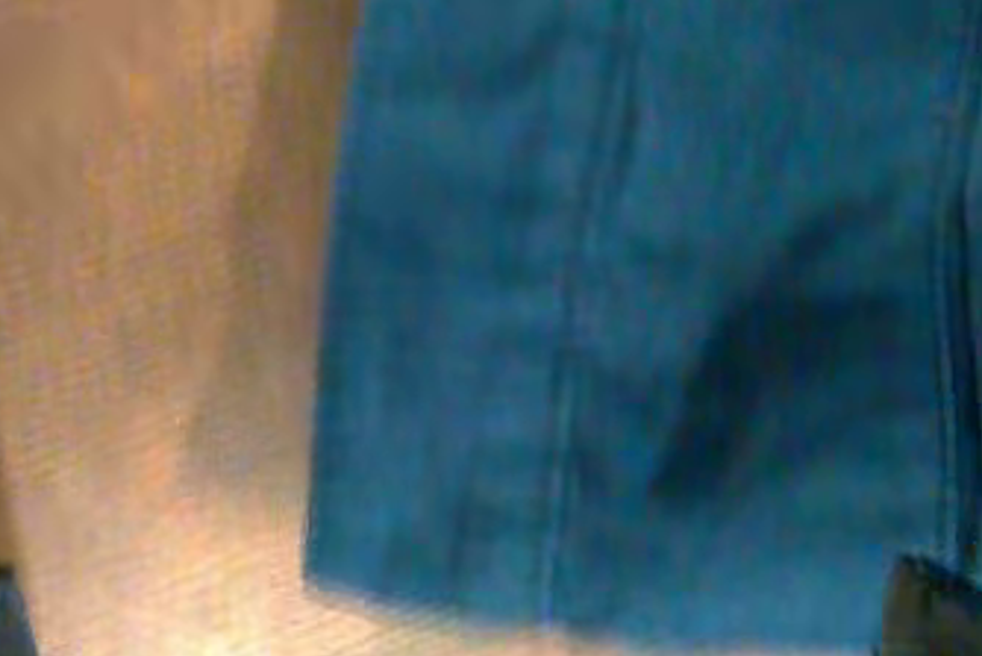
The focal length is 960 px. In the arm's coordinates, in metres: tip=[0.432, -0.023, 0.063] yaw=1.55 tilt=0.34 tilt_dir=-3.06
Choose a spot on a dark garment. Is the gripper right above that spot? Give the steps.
Dark garment: pixel (865, 260)
Going straight down, the gripper lands at: (468, 452)
Gap right in the image ≈ 0.063 m
Gap up in the image ≈ 0.030 m
Image right, in the arm's axes = (cos(yaw), sin(yaw)) = (cos(1.55), sin(1.55)) = (0.021, 1.000)
Image up, in the arm's axes = (-sin(yaw), cos(yaw)) = (-1.000, 0.021)
Move = gap right × image right + gap up × image up = 0.063 × (0.021, 1.000) + 0.030 × (-1.000, 0.021) = (-0.029, 0.064) m
New position = tip + move = (0.432, -0.023) + (-0.029, 0.064) = (0.403, 0.041) m
Length of the move = √((-0.029)² + 0.064²) = 0.070 m
Lined up (within 0.02 m)? 0.070 ≥ 0.02, so no
